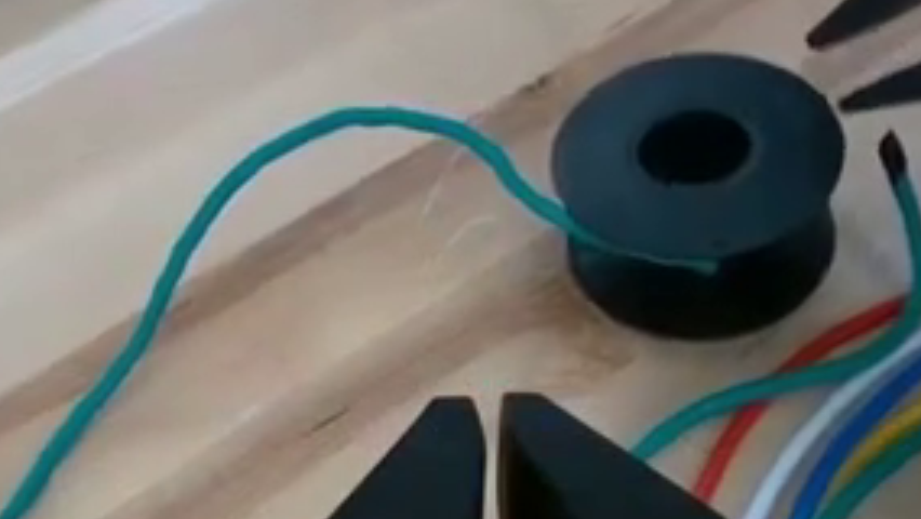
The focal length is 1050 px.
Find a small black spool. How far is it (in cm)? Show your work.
Pixel: (702, 137)
Edges: (698, 56), (698, 338)
Apparent size = 338 - 56 = 282 px
Real size: about 7.1 cm
Depth = focal length * real size / apparent size = 1050 * 7.1 / 282 = 26.4 cm
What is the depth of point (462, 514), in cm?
7.7
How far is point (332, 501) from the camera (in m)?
0.250
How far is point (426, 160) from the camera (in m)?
0.303
